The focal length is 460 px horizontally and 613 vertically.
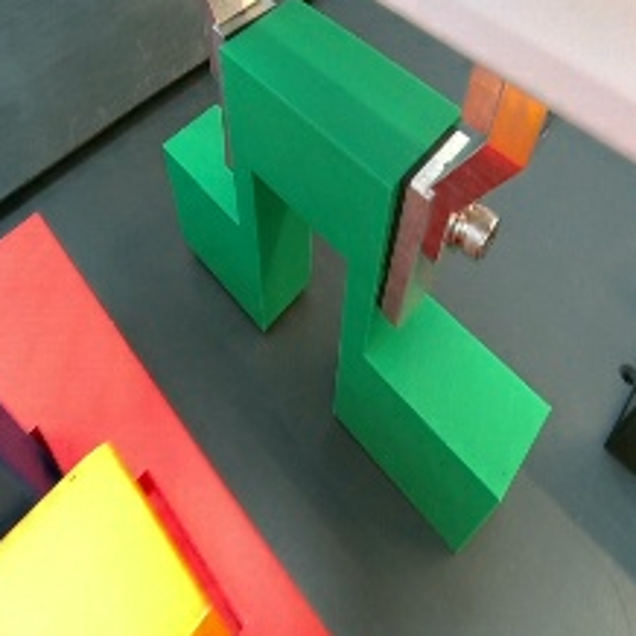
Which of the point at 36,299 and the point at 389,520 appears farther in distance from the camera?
the point at 389,520

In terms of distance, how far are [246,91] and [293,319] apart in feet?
0.302

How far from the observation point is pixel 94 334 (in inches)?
5.59

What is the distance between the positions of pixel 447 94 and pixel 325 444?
19.3 cm

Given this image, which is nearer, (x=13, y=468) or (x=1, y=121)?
(x=13, y=468)

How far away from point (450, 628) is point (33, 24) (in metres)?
0.295

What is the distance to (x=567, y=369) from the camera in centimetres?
20.0

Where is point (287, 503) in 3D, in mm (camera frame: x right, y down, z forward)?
(-12, 53, 173)

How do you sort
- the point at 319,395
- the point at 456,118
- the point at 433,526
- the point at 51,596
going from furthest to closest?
the point at 319,395, the point at 433,526, the point at 456,118, the point at 51,596

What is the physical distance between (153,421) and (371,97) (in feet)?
0.304

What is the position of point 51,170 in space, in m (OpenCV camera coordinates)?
(-0.157, -0.065, 0.257)

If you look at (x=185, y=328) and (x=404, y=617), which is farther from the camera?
(x=185, y=328)

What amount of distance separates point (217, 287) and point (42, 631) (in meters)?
0.149

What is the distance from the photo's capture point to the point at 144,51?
271mm

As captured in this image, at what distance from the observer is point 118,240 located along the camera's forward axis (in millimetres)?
233

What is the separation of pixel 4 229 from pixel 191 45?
0.459 feet

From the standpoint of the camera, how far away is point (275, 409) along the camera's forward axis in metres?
0.190

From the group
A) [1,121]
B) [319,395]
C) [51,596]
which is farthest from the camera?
[1,121]

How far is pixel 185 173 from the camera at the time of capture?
0.199 meters

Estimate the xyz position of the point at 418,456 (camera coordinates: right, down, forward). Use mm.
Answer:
(35, 36, 162)

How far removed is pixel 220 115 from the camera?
0.214 m

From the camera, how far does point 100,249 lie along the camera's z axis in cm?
23.0

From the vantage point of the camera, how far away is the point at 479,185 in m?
0.104
